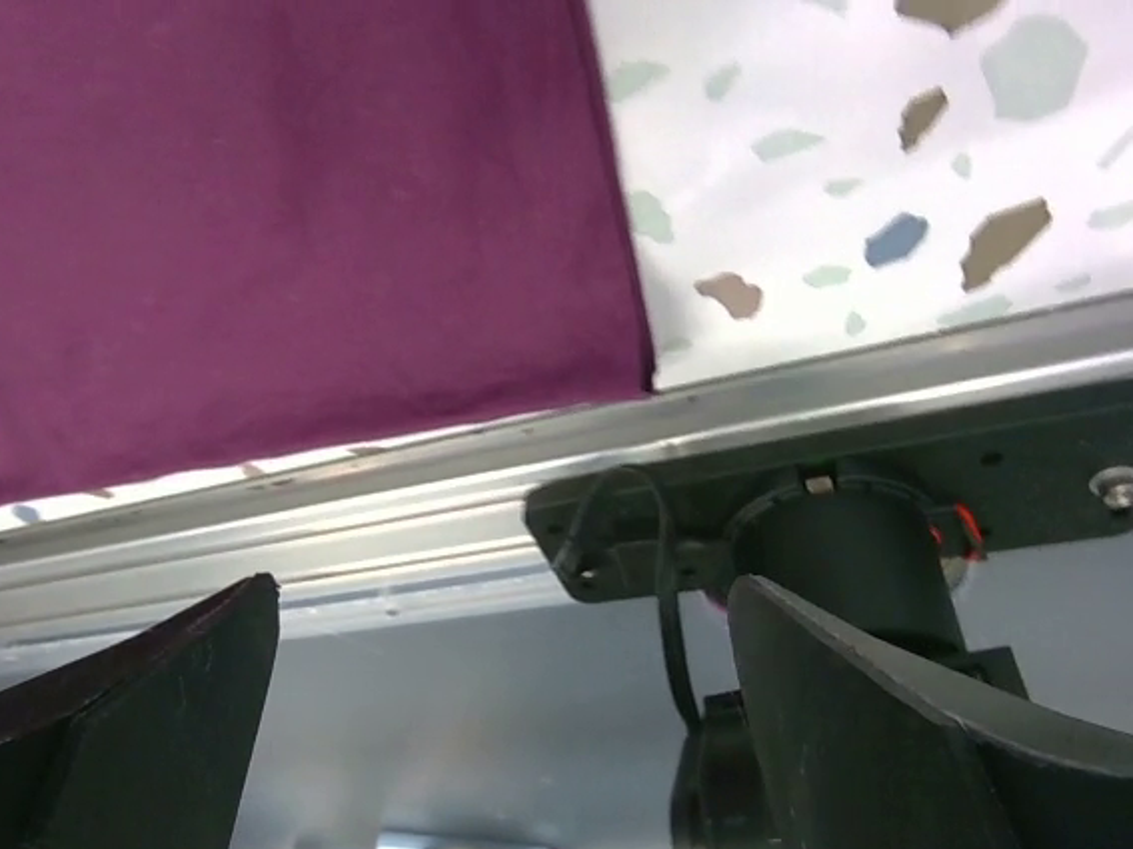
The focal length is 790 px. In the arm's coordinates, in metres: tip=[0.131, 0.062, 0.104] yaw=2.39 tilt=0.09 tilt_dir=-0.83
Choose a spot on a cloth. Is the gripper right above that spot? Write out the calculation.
Cloth: pixel (170, 234)
Where the gripper would land: (536, 289)
Offset right in the image ≈ -0.096 m
Offset up in the image ≈ 0.013 m
Image right, in the arm's axes = (cos(yaw), sin(yaw)) = (cos(2.39), sin(2.39)) = (-0.731, 0.683)
Image up, in the arm's axes = (-sin(yaw), cos(yaw)) = (-0.683, -0.731)
Move = offset right · image right + offset up · image up = -0.096 · (-0.731, 0.683) + 0.013 · (-0.683, -0.731) = (0.061, -0.075) m
Target = tip + move = (0.131, 0.062) + (0.061, -0.075) = (0.192, -0.013) m
Length of the move = √(0.061² + (-0.075)²) = 0.097 m
Lined up (within 0.02 m)? 0.097 ≥ 0.02, so no
